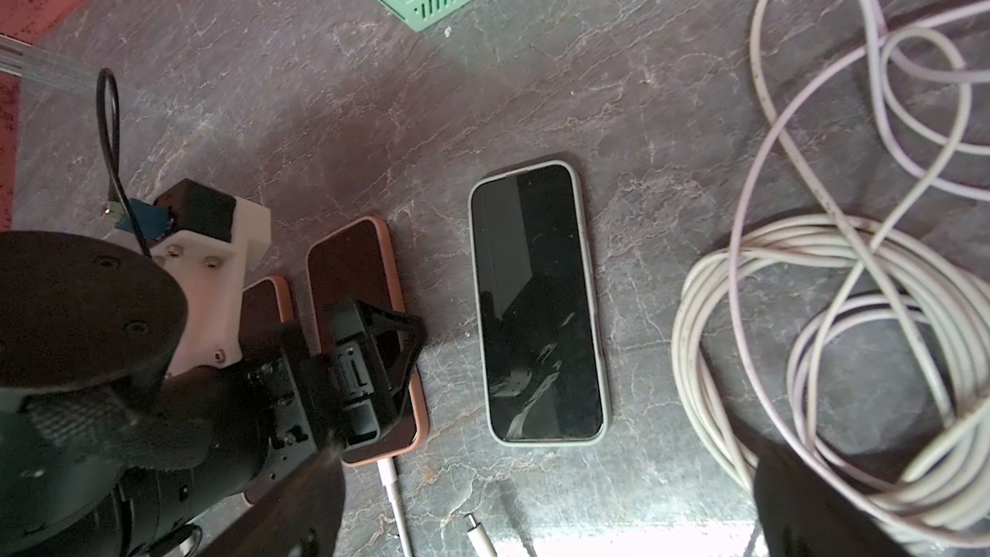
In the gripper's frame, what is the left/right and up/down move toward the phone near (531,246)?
left: 0.3 inches, down: 1.6 inches
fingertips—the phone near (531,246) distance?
7.0 inches
